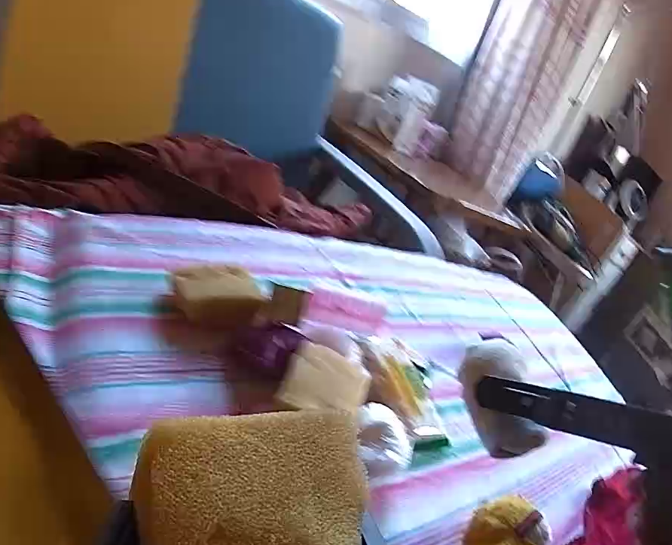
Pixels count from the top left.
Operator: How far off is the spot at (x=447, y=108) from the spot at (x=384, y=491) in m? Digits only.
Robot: 1.629
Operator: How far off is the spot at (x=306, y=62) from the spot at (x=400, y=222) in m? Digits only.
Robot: 0.460
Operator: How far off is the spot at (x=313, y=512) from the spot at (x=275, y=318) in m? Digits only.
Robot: 0.265
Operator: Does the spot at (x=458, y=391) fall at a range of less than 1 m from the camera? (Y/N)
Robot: Y
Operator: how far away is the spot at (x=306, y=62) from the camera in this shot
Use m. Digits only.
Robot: 1.042
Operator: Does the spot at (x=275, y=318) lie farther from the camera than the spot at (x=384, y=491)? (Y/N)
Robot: Y
